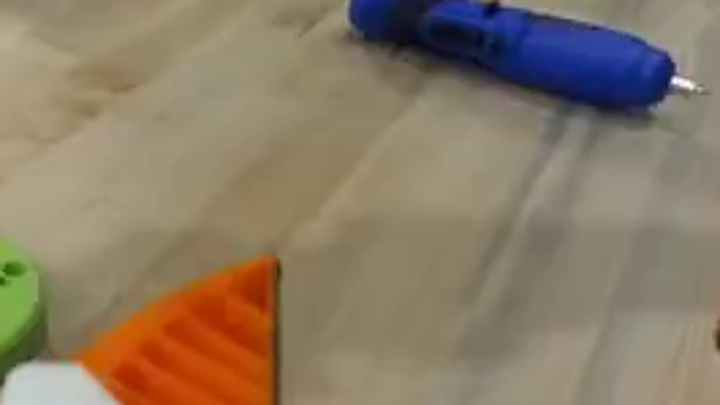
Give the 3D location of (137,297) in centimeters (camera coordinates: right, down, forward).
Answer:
(-9.6, 4.1, 41.9)

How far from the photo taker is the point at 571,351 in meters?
0.442

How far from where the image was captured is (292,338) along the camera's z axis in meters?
0.417

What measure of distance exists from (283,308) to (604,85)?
0.940 ft

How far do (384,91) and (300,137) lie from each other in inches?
3.35

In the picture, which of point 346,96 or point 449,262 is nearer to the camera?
point 449,262

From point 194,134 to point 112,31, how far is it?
12.8 centimetres

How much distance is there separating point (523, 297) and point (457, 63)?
23.4 cm

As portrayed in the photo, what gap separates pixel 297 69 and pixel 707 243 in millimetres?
257

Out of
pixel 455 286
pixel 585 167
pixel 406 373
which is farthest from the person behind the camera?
pixel 585 167

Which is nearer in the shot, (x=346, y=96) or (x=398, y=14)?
(x=346, y=96)

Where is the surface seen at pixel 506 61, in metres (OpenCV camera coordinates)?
(0.090, -0.087, 0.633)

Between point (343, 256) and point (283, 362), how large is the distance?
0.265 feet

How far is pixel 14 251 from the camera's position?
0.397m

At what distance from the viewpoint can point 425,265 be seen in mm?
475

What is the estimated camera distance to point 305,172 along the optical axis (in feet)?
1.721

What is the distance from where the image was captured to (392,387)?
0.403 m

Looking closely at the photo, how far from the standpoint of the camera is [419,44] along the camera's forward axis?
662 millimetres

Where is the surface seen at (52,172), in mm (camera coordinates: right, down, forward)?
(-153, -15, 484)

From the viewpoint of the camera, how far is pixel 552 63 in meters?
0.622

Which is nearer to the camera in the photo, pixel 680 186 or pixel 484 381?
pixel 484 381

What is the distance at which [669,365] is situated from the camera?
0.447 m

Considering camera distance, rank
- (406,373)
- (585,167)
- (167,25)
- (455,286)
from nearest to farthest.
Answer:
1. (406,373)
2. (455,286)
3. (585,167)
4. (167,25)
